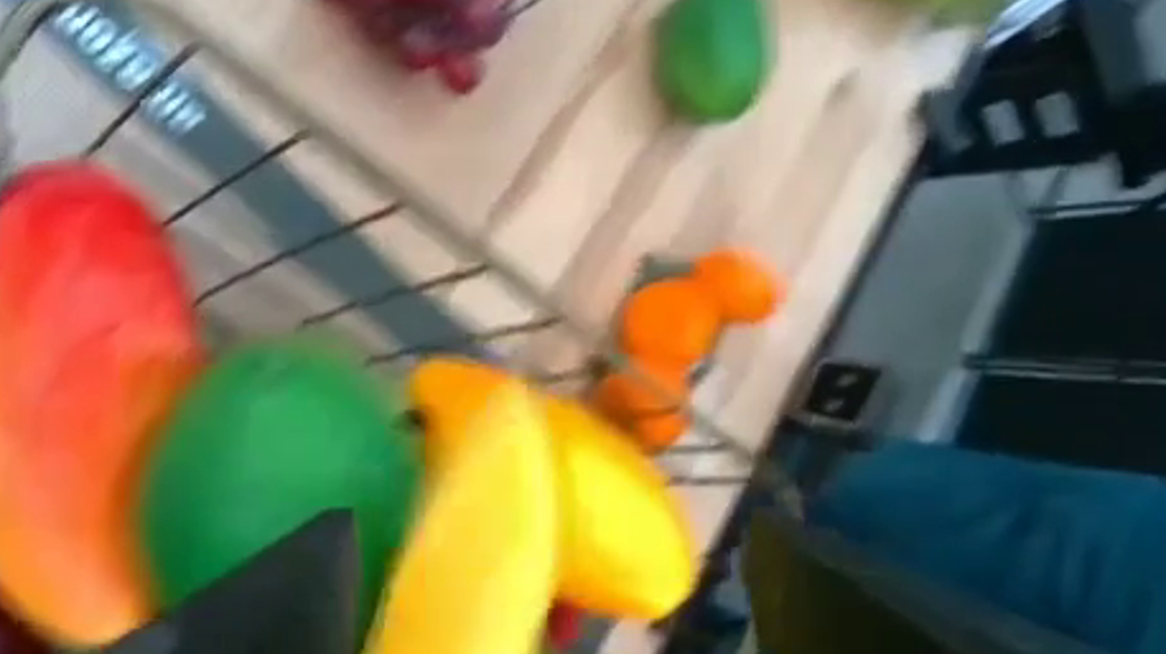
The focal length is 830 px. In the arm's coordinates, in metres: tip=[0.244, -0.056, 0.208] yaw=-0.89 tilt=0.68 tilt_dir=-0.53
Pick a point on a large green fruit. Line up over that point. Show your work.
Large green fruit: at (288, 444)
Where the gripper would land: (301, 461)
Offset right in the picture: about -0.002 m
Offset up in the picture: about 0.004 m
Picture right, in the arm's axes = (cos(yaw), sin(yaw)) = (cos(-0.89), sin(-0.89)) = (0.629, -0.777)
Picture up, in the arm's axes = (-sin(yaw), cos(yaw)) = (0.777, 0.629)
Move = offset right * picture right + offset up * picture up = -0.002 * (0.629, -0.777) + 0.004 * (0.777, 0.629) = (0.002, 0.004) m
New position = tip + move = (0.244, -0.056) + (0.002, 0.004) = (0.246, -0.052) m
Distance to move = sqrt(0.002^2 + 0.004^2) = 0.004 m
Lined up before the move (within 0.02 m)? 0.004 < 0.02, so yes
